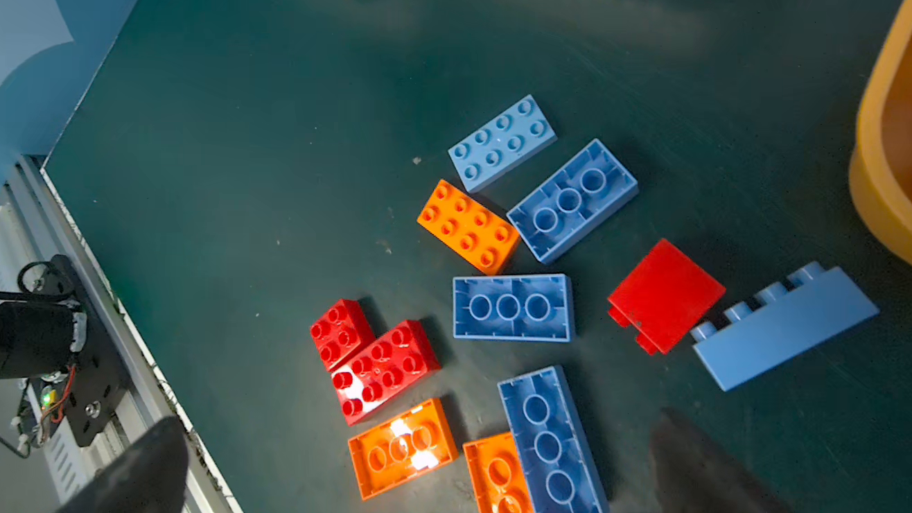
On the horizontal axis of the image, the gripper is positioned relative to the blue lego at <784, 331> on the left.
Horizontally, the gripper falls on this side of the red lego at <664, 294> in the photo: left
